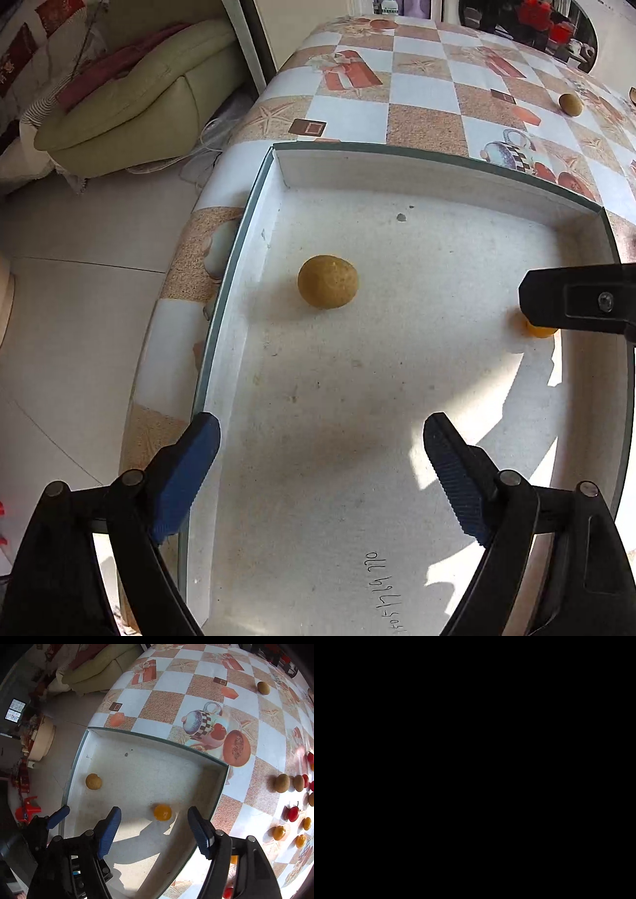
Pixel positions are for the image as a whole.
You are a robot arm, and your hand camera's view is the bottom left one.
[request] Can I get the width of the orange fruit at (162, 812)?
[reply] approx. 0.8 inches
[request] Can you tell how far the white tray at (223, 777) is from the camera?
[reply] approx. 4.0 inches
